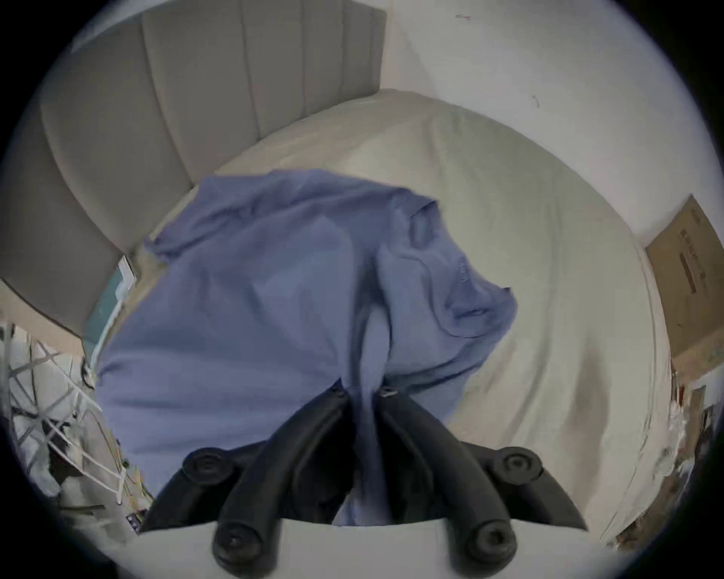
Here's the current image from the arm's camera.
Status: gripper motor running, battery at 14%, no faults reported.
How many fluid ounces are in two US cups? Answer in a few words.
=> 16 fluid ounces
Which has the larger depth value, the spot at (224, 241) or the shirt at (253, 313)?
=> The spot at (224, 241) is deeper.
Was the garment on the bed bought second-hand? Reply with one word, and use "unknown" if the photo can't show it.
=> Unknown
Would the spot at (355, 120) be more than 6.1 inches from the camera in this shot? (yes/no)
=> Yes.
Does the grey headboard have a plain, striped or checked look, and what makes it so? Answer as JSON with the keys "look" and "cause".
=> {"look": "striped", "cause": "seams between padded panels"}
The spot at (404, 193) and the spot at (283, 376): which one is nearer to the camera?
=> The spot at (283, 376) is nearer.
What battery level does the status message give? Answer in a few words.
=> 14%
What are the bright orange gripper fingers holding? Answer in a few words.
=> The fingers are black; they're holding fabric.
